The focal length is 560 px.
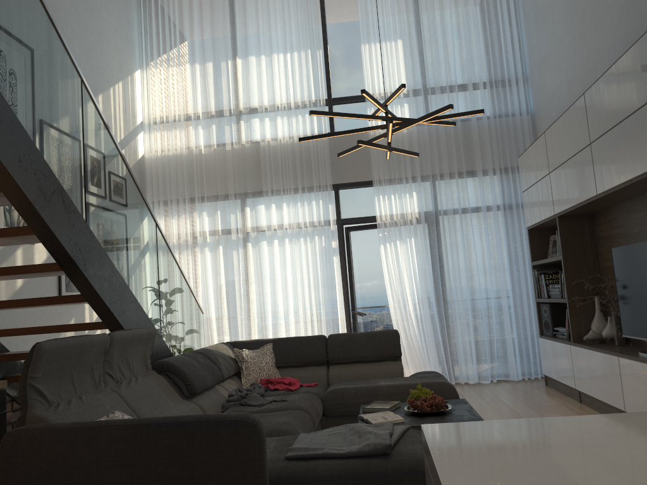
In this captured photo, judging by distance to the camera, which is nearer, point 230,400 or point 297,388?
point 230,400

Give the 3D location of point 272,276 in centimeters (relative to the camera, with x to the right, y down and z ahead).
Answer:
(-61, 41, 667)

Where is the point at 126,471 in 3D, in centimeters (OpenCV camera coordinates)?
(-75, 88, 214)

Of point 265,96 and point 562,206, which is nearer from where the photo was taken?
point 562,206

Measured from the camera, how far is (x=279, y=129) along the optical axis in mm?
6985

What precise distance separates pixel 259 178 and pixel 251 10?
2136 millimetres

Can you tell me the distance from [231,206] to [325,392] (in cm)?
306

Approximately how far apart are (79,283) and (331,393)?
197 centimetres

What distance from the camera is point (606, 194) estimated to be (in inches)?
159

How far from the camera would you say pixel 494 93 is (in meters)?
6.63

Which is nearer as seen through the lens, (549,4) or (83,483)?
(83,483)

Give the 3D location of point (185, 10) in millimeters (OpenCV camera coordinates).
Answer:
(-1777, -2989, 7213)

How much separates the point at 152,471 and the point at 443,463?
175 cm

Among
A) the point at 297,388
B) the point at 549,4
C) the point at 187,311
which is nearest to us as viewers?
the point at 297,388

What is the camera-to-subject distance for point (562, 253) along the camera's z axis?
508 centimetres

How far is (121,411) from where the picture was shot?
2.84m

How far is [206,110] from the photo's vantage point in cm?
690

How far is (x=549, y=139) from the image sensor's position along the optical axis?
510 centimetres

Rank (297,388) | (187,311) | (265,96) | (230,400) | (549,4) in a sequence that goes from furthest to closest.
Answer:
(265,96) → (549,4) → (187,311) → (297,388) → (230,400)

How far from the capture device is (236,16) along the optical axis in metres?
7.08

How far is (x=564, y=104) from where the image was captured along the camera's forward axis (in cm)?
560

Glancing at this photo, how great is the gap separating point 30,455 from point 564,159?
4380mm

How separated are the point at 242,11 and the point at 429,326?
178 inches
